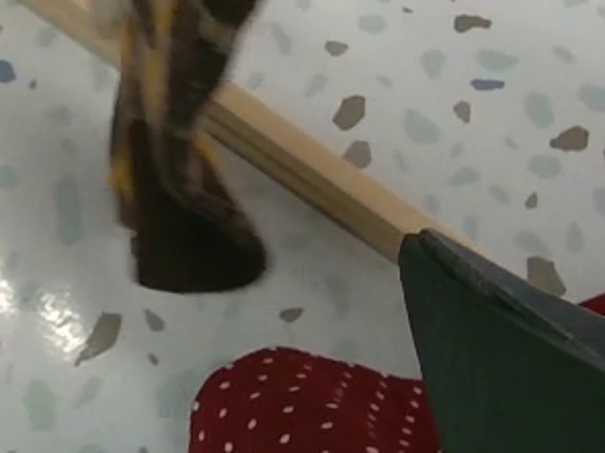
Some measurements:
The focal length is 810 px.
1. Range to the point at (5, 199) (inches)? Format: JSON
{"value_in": 13.4}
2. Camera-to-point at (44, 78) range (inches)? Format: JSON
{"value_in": 14.2}
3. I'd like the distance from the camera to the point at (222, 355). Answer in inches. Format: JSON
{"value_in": 13.4}
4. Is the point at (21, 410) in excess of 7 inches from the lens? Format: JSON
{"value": true}
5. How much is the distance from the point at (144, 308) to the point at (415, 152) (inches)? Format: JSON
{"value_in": 5.7}
